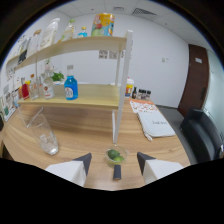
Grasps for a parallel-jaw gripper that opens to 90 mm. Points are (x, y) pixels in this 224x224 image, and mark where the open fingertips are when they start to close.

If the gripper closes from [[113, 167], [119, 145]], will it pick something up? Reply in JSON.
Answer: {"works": false, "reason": "blocked"}

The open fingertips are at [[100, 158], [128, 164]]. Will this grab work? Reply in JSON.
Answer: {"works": true}

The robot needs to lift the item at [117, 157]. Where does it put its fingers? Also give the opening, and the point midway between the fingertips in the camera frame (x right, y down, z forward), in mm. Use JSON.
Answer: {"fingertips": [[103, 163], [129, 159]], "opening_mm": 78, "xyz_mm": [14, 143, 227]}

